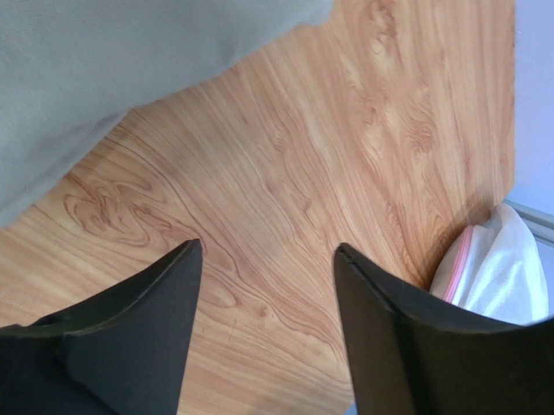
Of pixel (x=164, y=244) and pixel (x=121, y=151), the more distant from the viewpoint is pixel (x=164, y=244).
Pixel (x=521, y=102) has a depth from the camera of 40.0 centimeters.
The z-distance from the camera to pixel (x=213, y=249) is 21.5 centimeters.
Of pixel (x=2, y=181) and pixel (x=435, y=300), the one in front from the camera's view is pixel (x=435, y=300).
